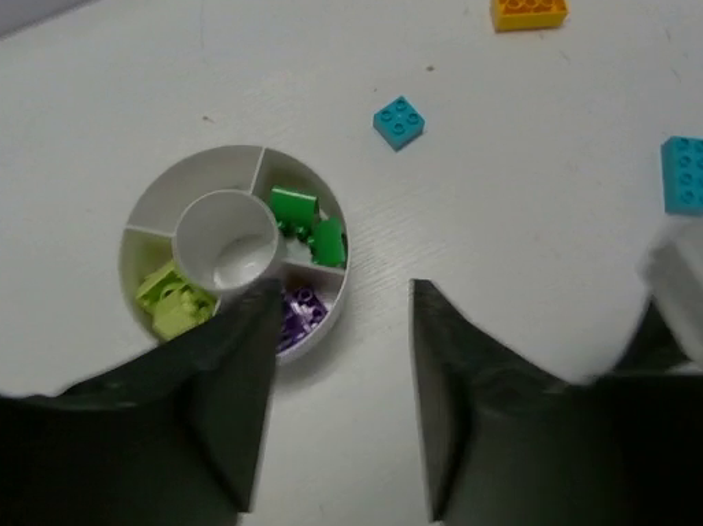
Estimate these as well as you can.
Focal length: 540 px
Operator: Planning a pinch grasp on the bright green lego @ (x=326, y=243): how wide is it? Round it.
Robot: 1 inch
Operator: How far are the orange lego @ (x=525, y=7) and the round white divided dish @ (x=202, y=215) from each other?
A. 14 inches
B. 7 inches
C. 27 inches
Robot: A
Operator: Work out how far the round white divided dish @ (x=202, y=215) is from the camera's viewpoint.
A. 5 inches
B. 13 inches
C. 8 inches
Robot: B
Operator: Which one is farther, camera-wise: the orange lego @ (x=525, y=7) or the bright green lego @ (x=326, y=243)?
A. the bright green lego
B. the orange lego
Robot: B
